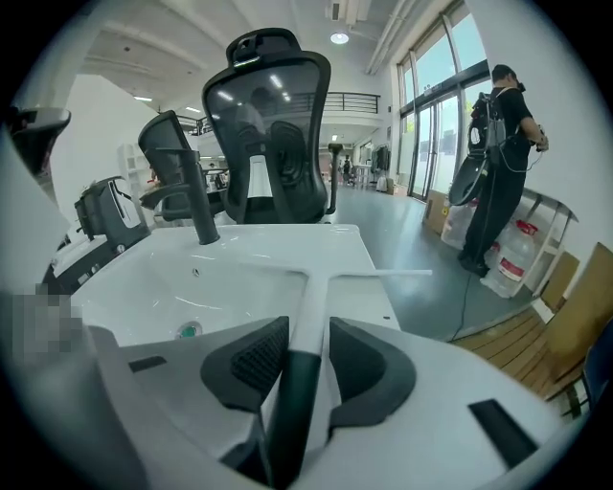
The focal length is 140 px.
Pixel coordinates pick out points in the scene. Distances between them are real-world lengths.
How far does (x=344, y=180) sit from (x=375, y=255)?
433.5cm

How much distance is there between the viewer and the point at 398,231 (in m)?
1.565

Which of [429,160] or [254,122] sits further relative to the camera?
[429,160]

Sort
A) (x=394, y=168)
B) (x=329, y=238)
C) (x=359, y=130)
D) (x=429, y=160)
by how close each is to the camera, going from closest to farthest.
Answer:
(x=329, y=238)
(x=429, y=160)
(x=394, y=168)
(x=359, y=130)

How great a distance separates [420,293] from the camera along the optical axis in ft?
2.511

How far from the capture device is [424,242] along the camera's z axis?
51.53 inches

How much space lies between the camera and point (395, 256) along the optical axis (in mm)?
1135

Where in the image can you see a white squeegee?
(313, 298)

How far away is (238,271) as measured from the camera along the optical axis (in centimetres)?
20.4

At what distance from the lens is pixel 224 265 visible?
20.9cm

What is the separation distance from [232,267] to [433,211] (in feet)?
7.312

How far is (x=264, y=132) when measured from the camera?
0.469 meters

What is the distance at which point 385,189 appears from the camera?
4050 mm

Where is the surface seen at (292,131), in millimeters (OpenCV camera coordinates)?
(-60, -438, 460)

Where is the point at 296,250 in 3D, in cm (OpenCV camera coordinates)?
(-1.8, 0.5, 22.2)

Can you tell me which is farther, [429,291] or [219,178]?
[219,178]

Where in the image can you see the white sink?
[145, 278]

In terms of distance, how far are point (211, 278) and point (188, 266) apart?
0.209ft

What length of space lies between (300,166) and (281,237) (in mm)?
423
